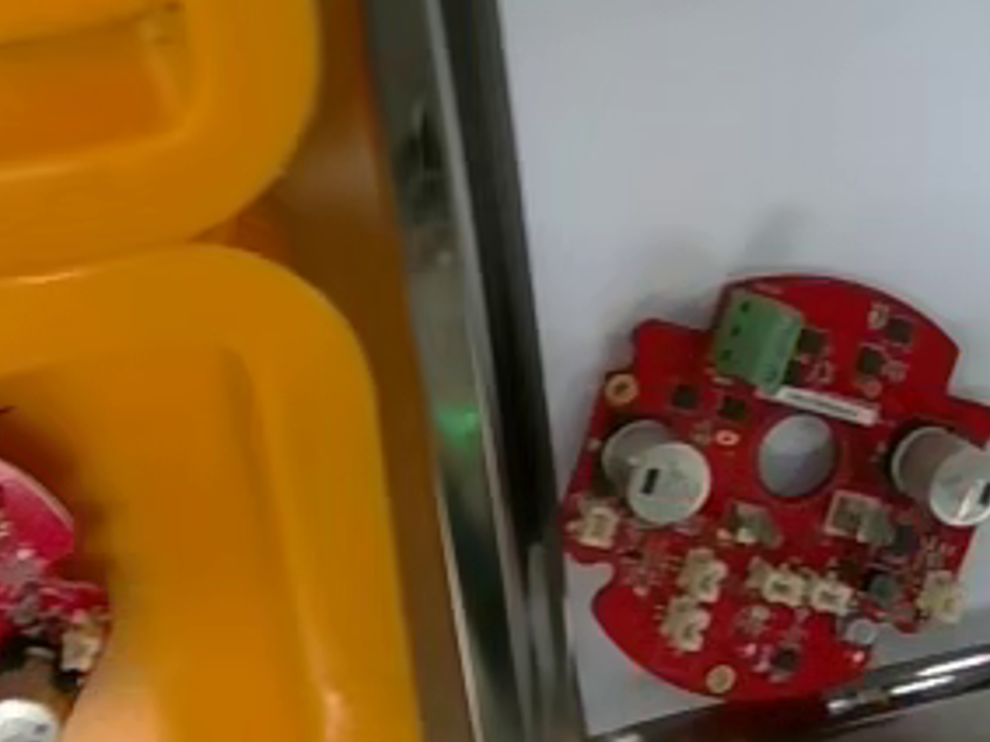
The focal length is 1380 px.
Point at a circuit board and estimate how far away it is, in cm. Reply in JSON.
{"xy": [687, 509], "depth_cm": 25.8}
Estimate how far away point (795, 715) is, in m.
0.301
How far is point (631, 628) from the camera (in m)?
0.280
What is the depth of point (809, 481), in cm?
28.4
